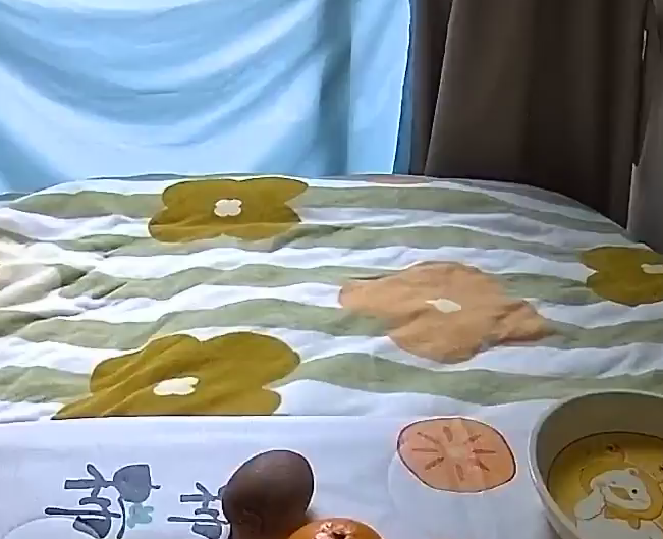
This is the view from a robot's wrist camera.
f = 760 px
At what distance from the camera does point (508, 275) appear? ~118.8 centimeters
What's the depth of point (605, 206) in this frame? ~169.9 centimeters
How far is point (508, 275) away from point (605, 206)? ~64.7 centimeters
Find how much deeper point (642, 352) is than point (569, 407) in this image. ~48.5 centimeters
